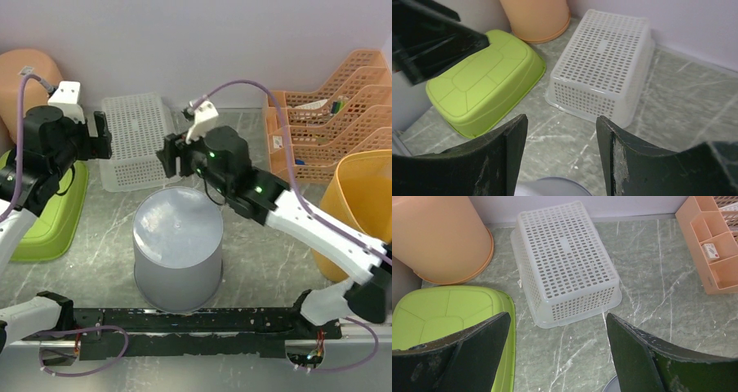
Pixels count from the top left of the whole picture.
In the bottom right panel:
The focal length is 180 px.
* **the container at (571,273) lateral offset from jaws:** Right by 2 centimetres.
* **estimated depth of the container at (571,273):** 42 centimetres.
